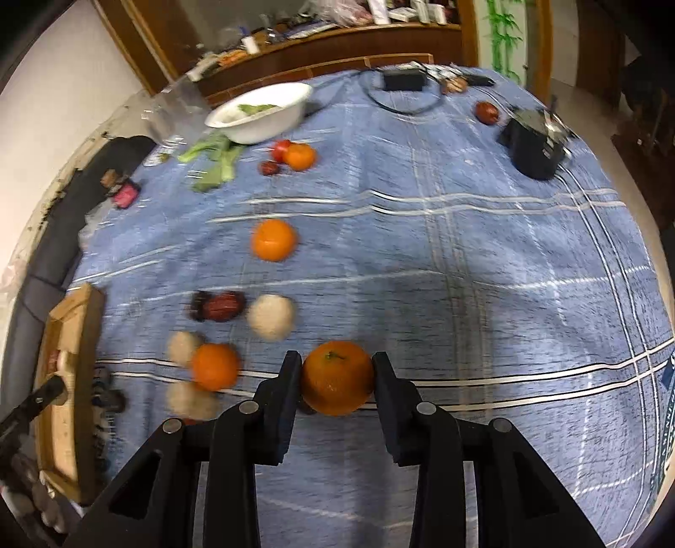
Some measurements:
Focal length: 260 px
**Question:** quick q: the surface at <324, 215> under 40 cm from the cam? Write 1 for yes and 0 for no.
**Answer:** 1

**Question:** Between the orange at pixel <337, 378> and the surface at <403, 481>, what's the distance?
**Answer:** Somewhere around 7.8 cm.

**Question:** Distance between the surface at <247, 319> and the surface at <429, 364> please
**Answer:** Looks like 13.2 cm.

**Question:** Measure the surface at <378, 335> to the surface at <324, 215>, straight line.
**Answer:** Approximately 11.0 cm.

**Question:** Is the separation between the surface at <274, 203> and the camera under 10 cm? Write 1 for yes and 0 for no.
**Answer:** 0

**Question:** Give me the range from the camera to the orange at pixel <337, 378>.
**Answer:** 10.7 cm or so.

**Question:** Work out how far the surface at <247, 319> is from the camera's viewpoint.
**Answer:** Looks like 18.8 cm.

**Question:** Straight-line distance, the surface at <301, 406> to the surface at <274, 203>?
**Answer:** ~17.0 cm

